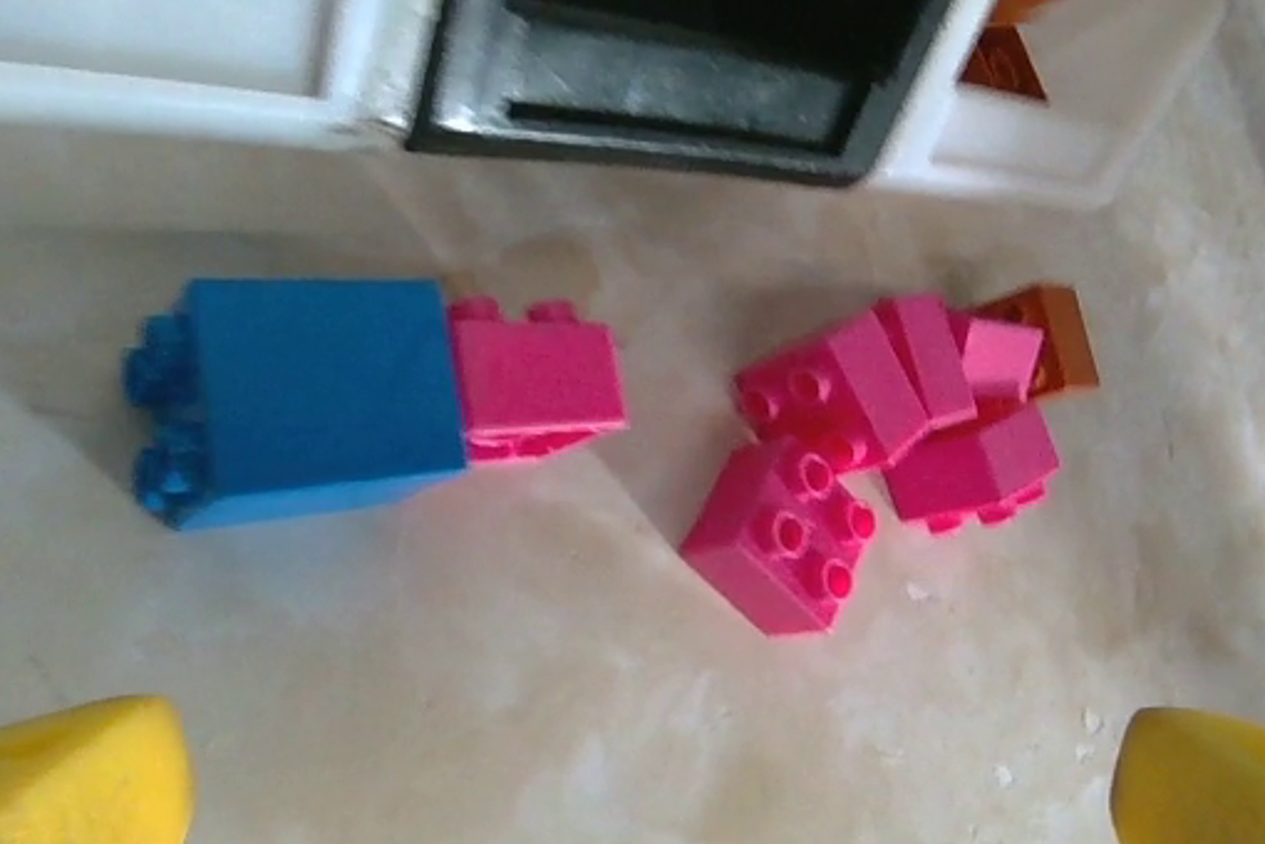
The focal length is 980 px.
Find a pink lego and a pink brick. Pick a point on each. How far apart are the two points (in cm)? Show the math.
Pink lego: at (777, 539), depth ≈ 19.8 cm
Pink brick: at (834, 390), depth ≈ 21.5 cm
Offset in the image plane ≈ 3.4 cm
Depth offset = 21.5 - 19.8 = 1.7 cm
Distance = sqrt(offset in the image plane^2 + depth offset^2) = sqrt(3.4^2 + 1.7^2) = 3.8 cm
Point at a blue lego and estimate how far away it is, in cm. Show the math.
Location: (298, 395)
Edges: (148, 410), (454, 376)
Size in the image = sqrt((454 - 148)^2 + (410 - 376)^2) = 308 px
Actual size ≈ 4.6 cm
Distance = focal length * actual size / size in the image = 980 * 4.6 / 308 = 14.6 cm
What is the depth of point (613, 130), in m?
0.188
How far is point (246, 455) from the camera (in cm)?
13.3
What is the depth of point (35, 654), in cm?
13.9
